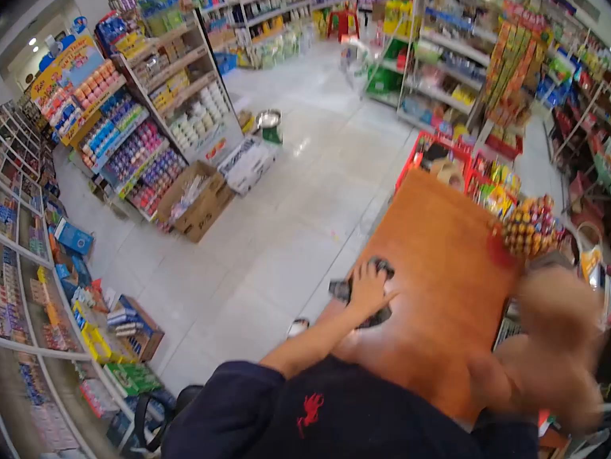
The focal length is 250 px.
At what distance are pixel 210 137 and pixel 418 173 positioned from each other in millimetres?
1316

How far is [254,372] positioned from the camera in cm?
27.7

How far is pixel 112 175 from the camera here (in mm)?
1149

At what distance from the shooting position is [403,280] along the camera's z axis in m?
0.546

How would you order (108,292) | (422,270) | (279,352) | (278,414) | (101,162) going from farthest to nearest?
1. (108,292)
2. (101,162)
3. (422,270)
4. (279,352)
5. (278,414)

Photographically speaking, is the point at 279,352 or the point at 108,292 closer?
the point at 279,352

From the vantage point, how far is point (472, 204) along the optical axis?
61.4cm

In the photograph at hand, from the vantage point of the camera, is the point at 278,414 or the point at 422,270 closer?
the point at 278,414

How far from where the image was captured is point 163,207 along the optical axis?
1424mm

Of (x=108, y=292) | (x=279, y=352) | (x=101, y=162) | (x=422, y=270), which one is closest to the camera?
(x=279, y=352)

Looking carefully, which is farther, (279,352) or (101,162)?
(101,162)

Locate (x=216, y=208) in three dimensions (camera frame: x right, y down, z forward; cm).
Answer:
(-58.8, -13.9, 154.2)

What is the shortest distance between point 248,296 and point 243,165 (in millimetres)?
859

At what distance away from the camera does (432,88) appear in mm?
1256

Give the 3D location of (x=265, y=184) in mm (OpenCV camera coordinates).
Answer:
(-275, -313, 1654)

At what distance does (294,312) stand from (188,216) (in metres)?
0.815

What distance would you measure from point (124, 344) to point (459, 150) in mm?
2088

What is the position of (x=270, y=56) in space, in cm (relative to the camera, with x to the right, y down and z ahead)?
(-40.5, -194.3, 223.7)

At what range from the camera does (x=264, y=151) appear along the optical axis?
1640 millimetres

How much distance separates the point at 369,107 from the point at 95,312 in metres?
2.697

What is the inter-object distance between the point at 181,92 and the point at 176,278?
3.808 ft

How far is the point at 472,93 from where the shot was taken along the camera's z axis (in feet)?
3.760

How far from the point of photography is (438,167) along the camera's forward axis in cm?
74.9
